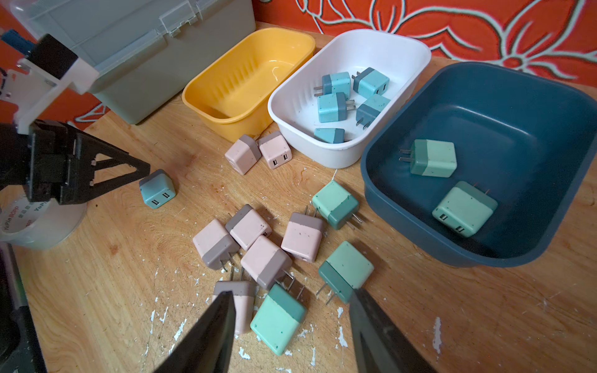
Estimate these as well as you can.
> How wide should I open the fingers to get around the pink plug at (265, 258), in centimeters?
4.7 centimeters
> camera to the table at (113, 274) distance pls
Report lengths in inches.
11.5 inches
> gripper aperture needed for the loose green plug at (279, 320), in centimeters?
4.1 centimeters
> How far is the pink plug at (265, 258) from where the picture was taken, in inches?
9.3 inches
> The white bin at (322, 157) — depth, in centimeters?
28.7 centimeters
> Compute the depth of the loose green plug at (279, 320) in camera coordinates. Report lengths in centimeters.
20.5 centimeters
